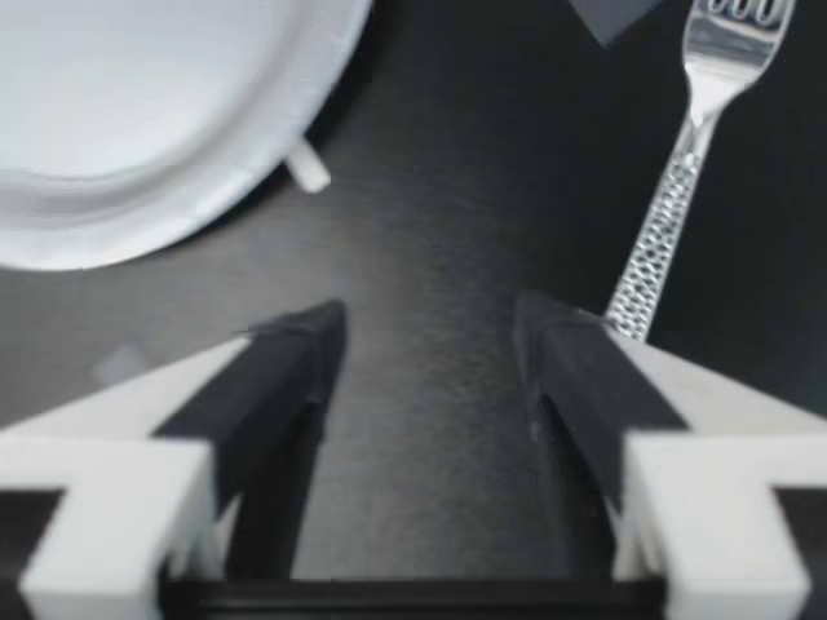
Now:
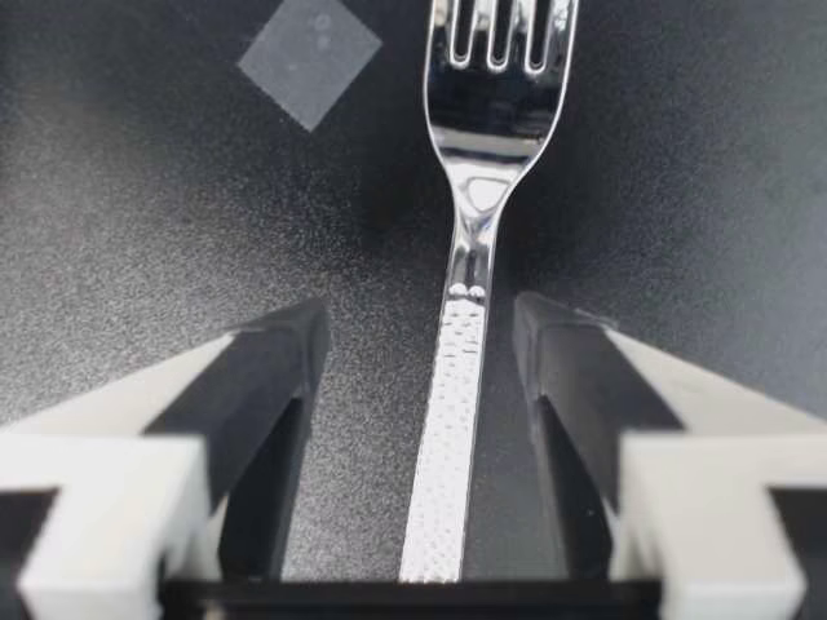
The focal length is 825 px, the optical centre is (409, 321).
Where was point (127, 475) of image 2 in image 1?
on the gripper
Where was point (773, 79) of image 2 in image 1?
out of view
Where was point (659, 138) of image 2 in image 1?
out of view
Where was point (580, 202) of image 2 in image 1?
[768, 102]
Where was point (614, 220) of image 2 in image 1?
[790, 119]
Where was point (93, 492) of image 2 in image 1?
on the gripper
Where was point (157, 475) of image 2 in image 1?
on the gripper
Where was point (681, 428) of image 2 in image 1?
on the gripper
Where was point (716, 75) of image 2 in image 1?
out of view
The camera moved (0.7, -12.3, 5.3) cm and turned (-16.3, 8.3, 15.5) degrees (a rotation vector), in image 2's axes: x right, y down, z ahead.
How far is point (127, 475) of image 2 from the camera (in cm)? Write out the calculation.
Same point in image 1: it moves with the camera, so can't triangulate
Estimated depth ≈ 6.5 cm
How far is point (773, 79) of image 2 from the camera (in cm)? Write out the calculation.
Same point in image 1: out of view, so can't triangulate
Estimated depth ≈ 14.8 cm
